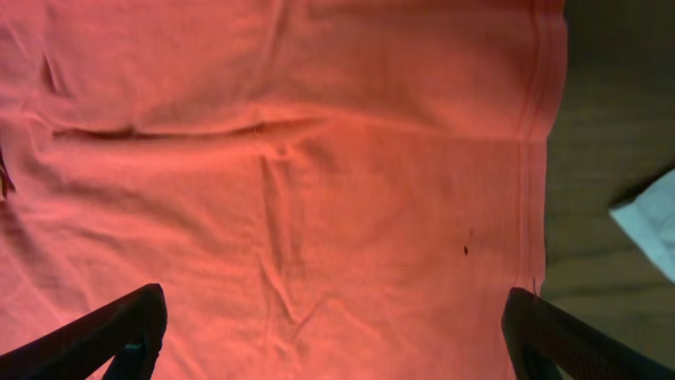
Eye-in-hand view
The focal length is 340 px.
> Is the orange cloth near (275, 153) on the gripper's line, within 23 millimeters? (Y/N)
N
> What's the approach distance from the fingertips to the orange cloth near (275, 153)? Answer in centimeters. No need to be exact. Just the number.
14
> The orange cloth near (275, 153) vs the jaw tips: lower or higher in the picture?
higher
